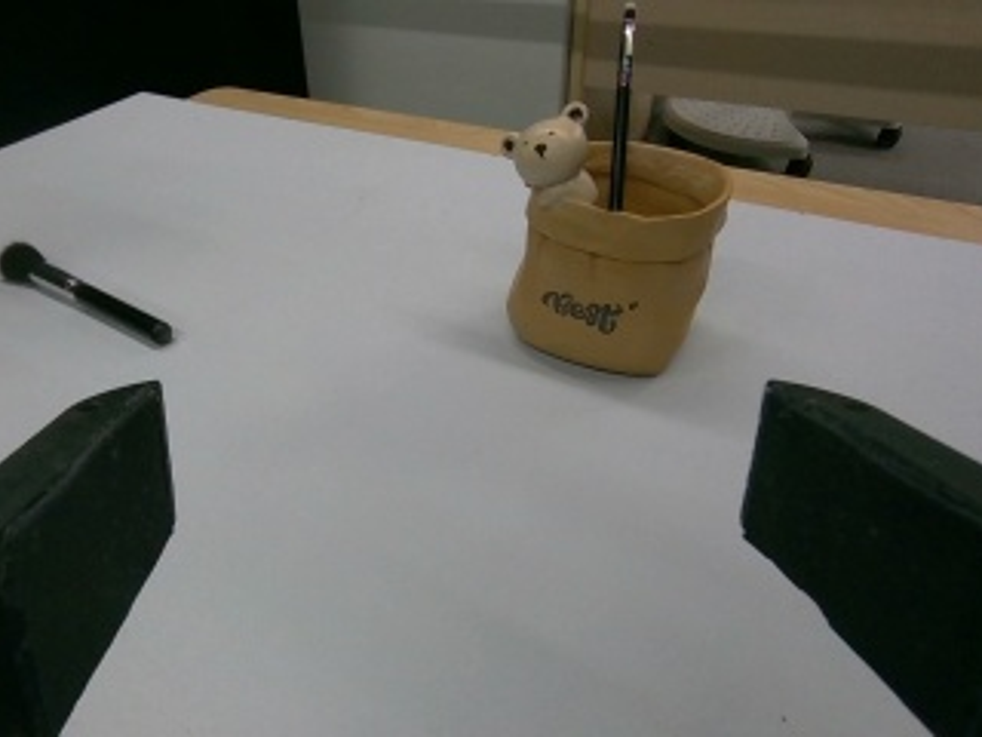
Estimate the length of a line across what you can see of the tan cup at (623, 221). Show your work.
True span: about 9.8 cm
Endpoints: (589, 362), (643, 145)
Apparent span = sqrt((643 - 589)^2 + (362 - 145)^2) = 224 px
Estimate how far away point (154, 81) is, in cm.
142.4
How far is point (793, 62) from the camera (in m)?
1.21
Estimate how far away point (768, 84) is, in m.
1.26
